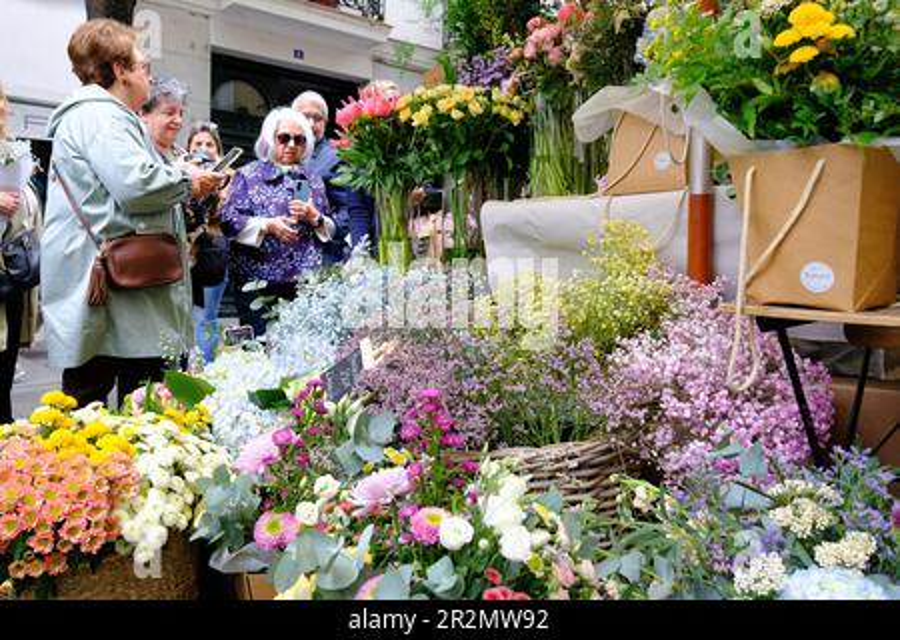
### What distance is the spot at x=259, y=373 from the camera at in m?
I'd say 2.66 meters.

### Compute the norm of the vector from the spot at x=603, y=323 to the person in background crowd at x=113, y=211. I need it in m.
approx 1.44 meters

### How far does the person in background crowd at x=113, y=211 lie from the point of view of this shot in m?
Its depth is about 3.40 meters.

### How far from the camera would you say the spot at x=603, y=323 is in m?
Roughly 2.70 meters.

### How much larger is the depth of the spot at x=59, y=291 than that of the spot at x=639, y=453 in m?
0.97 meters, approximately.

